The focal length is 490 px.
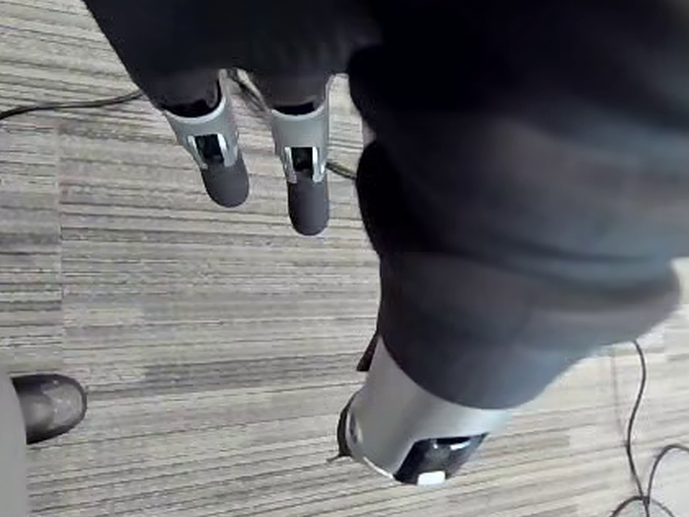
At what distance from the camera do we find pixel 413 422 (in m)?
0.100

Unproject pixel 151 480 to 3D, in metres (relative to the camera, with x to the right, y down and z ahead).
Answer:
(-0.219, 0.254, 0.558)

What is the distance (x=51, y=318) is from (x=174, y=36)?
556 millimetres

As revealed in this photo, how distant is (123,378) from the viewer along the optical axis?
566 mm

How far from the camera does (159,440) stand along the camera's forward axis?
568mm

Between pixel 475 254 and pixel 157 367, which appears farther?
pixel 157 367

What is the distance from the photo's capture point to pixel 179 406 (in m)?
0.581

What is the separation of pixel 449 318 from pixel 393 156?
0.083ft

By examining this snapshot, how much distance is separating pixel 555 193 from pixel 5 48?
68.9cm

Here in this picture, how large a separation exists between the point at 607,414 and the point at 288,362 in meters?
0.579

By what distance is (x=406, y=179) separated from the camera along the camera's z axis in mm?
64

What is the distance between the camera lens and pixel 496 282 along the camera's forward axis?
69mm

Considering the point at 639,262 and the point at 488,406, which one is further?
the point at 488,406

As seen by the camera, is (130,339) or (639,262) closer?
(639,262)

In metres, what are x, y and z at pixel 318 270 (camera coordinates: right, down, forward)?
(-0.034, 0.018, 0.658)

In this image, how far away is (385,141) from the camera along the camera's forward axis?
0.217ft

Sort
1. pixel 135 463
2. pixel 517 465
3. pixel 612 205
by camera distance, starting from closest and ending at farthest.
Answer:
pixel 612 205 → pixel 135 463 → pixel 517 465

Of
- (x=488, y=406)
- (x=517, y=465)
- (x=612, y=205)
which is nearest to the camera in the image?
(x=612, y=205)

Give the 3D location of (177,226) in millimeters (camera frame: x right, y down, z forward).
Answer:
(-201, -37, 612)

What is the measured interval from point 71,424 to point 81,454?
59 millimetres

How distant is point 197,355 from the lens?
596 mm

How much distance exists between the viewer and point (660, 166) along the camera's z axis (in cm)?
6.1

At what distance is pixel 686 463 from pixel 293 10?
1.123m
